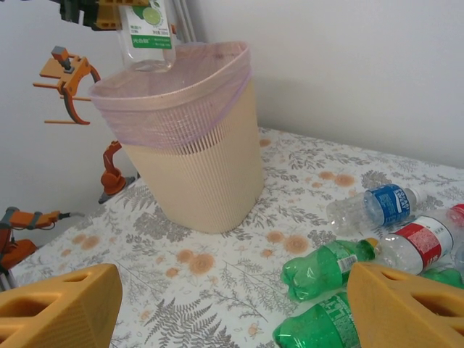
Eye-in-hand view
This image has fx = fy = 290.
Turning the photo upside down by spinning it 180 degrees, on which side would the green bottles at x=322, y=268 appear, right or left?
(A) left (B) right
(A)
Would pulling the green bottles at x=322, y=268 to the left bring it closer to the centre of the photo?
(A) yes (B) no
(A)
